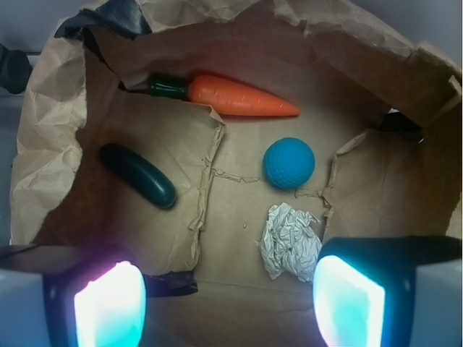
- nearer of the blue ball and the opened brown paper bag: The opened brown paper bag
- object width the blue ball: 3.9 cm
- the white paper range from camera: 16.8 cm
